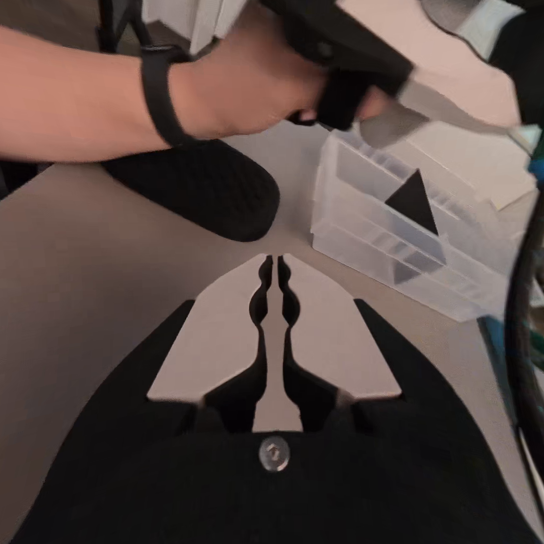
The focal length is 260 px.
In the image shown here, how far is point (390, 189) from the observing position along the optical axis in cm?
43.8

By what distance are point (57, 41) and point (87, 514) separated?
7.023ft

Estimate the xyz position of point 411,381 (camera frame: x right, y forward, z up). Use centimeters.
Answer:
(3.6, 6.6, -2.8)

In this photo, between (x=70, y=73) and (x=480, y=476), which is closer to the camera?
(x=480, y=476)

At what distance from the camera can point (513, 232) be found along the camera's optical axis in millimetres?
2606

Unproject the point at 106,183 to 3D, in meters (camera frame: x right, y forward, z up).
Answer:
(-0.150, 0.241, 0.080)

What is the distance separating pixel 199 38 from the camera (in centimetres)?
193.8

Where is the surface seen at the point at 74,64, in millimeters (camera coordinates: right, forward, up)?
(-144, 193, 150)

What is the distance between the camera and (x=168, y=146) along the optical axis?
0.731 ft

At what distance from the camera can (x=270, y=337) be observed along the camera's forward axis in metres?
0.236

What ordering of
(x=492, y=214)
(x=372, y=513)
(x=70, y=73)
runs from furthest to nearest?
(x=492, y=214), (x=70, y=73), (x=372, y=513)

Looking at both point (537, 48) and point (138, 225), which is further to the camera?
point (138, 225)

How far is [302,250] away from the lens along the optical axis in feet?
1.024

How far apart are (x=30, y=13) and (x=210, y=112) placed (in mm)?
2145

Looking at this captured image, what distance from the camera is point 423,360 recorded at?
72 mm

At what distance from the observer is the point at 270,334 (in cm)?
23.7

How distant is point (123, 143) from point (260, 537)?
262 millimetres

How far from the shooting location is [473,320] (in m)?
0.412

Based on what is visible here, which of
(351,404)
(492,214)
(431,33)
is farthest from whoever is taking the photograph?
(492,214)

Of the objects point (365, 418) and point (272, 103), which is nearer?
point (365, 418)

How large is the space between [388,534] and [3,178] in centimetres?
54.8

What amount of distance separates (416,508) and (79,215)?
26.2 centimetres

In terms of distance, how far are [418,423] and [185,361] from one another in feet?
0.197
